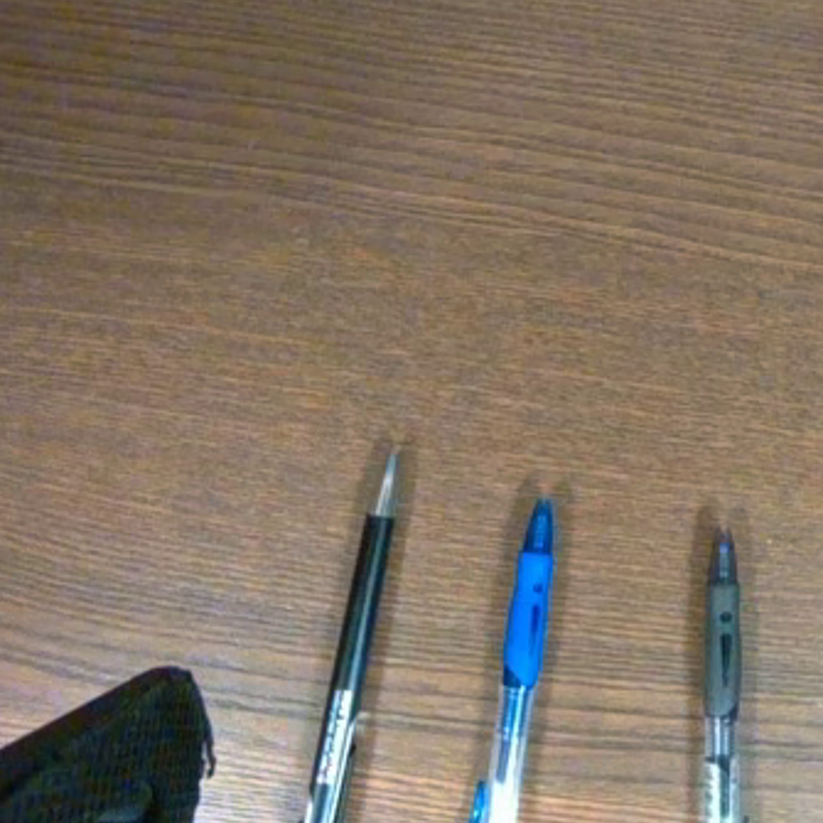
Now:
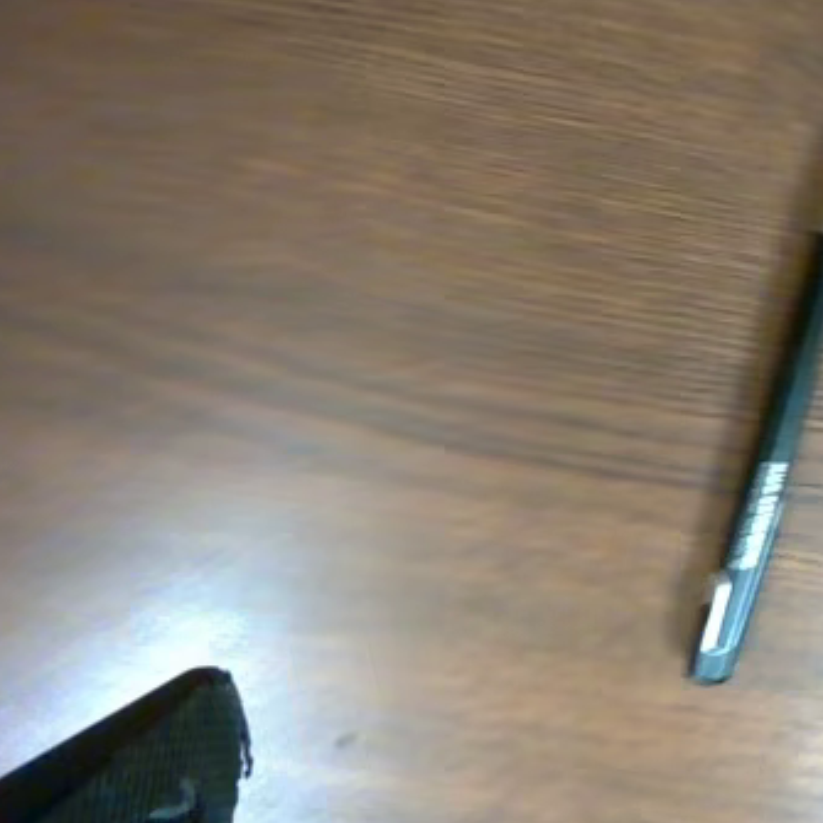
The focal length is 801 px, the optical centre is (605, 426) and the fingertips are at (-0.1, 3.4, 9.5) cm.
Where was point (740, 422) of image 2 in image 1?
[327, 659]
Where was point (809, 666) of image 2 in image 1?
out of view
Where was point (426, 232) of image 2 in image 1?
[99, 518]
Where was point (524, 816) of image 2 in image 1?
out of view
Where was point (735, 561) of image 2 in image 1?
[320, 778]
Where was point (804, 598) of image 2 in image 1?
[393, 815]
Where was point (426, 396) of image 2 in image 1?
[88, 644]
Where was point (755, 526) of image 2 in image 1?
[332, 745]
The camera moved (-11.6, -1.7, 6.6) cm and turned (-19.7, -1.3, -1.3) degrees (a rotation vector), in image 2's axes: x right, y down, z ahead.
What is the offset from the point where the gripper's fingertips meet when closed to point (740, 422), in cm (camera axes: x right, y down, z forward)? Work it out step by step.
Same point in image 1: (327, 659)
Lens distortion: small
Corrected for the turn = (327, 659) rotated by (19.7, 1.3, 1.3) degrees = (355, 371)
Parallax in x = 355 - 740 = -385 px
Pixels from centre = 355 - 605 = -250 px
Depth = (focal length · move right - pixels from centre · move ahead) / parallax = (801 · (-11.6) - (-250) · 6.6) / (-385) = (-9291.6 - (-1650)) / (-385) = -7641.6 / (-385) = 19.8 cm
Right of the camera = (x - centre x) · depth / focal length = (740 - 605) · 19.8 / 801 = 3.3 cm
Down from the camera = (y - centre y) · depth / focal length = (422 - 426) · 19.8 / 801 = -0.1 cm
Offset = (right, down, depth) - fingertips = (3.3, -0.1, 19.8) - (-0.1, 3.4, 9.5) = (3.4, -3.5, 10.3) cm
If I closed now, would that point be between the fingertips? no
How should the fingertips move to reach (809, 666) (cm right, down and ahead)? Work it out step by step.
Same point in image 1: out of view, so can't triangulate
Estimated depth ≈ 21.8 cm
Right of the camera = (x - centre x) · depth / focal length = (809 - 605) · 21.8 / 801 = 5.6 cm
Down from the camera = (y - centre y) · depth / focal length = (666 - 426) · 21.8 / 801 = 6.5 cm
Offset = (right, down, depth) - fingertips = (5.6, 6.5, 21.8) - (-0.1, 3.4, 9.5) = (5.7, 3.1, 12.3) cm
If I closed now, would that point be between the fingertips? no
